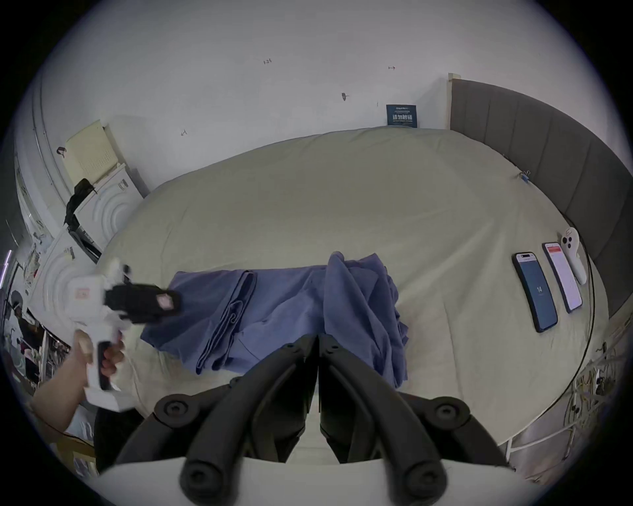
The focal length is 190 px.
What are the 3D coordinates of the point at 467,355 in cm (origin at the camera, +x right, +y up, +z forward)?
(18.9, -12.7, 16.0)

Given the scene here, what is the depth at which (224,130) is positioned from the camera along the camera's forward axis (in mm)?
847

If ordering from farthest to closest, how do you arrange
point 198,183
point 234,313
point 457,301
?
1. point 198,183
2. point 234,313
3. point 457,301

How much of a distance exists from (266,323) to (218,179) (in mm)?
686

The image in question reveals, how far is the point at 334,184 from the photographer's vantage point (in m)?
0.434

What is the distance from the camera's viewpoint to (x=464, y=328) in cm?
18.1

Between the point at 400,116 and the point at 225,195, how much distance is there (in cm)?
96.5

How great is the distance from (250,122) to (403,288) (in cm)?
108.6

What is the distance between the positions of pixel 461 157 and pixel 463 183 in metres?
0.193

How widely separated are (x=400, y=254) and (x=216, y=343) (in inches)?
12.00

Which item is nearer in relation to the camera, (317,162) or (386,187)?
(386,187)

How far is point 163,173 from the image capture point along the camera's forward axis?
1.006 meters

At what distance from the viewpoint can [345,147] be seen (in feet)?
1.989

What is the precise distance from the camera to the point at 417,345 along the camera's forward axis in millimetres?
188

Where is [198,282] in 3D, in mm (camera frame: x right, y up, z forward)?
(-211, -52, 290)

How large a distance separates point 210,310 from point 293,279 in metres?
0.147

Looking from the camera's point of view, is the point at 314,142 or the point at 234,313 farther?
the point at 314,142

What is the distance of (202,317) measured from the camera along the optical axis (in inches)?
9.98

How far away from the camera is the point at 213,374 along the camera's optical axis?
0.201 metres

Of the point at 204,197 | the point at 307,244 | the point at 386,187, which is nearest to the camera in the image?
the point at 307,244

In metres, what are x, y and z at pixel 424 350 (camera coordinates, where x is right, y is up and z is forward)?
(0.130, -0.117, 0.182)

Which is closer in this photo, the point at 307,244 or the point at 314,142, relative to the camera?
the point at 307,244

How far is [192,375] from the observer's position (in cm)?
20.1
